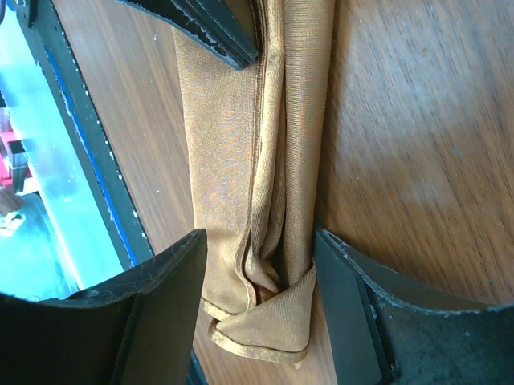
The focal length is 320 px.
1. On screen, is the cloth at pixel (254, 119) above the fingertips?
Yes.
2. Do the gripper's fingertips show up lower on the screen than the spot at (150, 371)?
No.
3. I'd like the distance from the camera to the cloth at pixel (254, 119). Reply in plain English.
The camera's distance to the cloth at pixel (254, 119) comes out to 0.146 meters.
